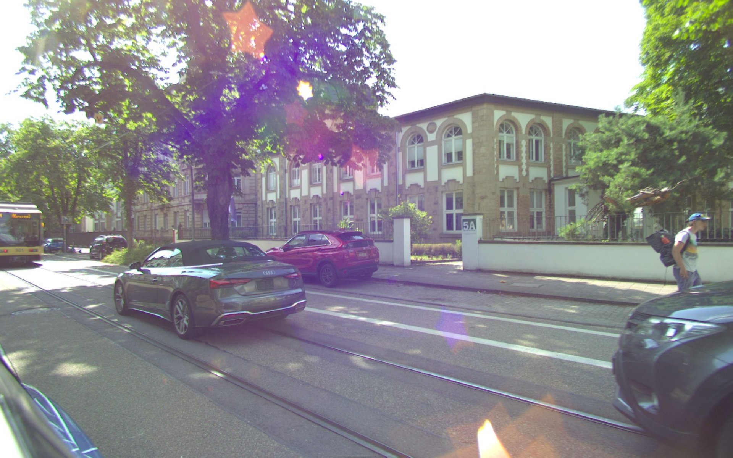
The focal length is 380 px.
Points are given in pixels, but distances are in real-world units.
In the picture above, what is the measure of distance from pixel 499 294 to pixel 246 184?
3585 centimetres

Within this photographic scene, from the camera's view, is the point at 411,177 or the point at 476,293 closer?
the point at 476,293

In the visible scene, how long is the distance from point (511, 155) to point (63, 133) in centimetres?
4011

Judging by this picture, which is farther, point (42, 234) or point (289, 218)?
point (289, 218)

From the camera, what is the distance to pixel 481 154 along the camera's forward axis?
19.1 m

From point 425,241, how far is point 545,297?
12.7m

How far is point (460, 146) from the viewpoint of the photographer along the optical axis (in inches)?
799

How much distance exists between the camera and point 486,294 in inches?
371

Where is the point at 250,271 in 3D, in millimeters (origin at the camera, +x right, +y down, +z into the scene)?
(-1489, 582, 5134)

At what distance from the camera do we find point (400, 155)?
22.6 m

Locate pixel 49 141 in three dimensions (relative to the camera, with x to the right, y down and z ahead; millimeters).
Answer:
(-26633, -7127, 32545)

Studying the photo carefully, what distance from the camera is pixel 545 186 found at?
807 inches

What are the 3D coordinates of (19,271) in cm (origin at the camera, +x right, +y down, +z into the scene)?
(-1642, 204, 1834)

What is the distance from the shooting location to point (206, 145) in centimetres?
1454

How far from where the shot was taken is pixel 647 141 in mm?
14105

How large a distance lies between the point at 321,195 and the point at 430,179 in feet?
29.8

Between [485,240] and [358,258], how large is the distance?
461 centimetres

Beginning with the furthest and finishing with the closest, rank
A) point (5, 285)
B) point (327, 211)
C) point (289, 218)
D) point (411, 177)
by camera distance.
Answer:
point (289, 218)
point (327, 211)
point (411, 177)
point (5, 285)

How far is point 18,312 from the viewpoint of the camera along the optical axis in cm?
793

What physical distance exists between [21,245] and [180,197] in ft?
77.1

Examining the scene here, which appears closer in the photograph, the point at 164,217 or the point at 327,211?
the point at 327,211

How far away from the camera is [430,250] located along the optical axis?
17.9 meters

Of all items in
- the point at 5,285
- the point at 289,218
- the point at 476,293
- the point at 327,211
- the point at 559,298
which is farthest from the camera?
the point at 289,218
